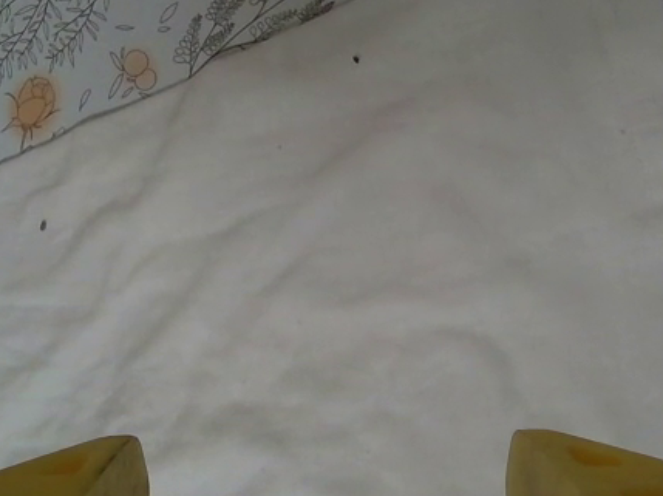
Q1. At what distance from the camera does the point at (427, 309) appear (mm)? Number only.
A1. 203

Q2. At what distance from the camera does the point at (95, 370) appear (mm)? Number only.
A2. 226

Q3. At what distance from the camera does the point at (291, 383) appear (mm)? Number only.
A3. 212

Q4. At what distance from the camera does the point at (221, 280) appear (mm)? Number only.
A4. 216

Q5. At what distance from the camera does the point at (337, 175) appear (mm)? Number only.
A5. 207

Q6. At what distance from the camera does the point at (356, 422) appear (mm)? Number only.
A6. 209

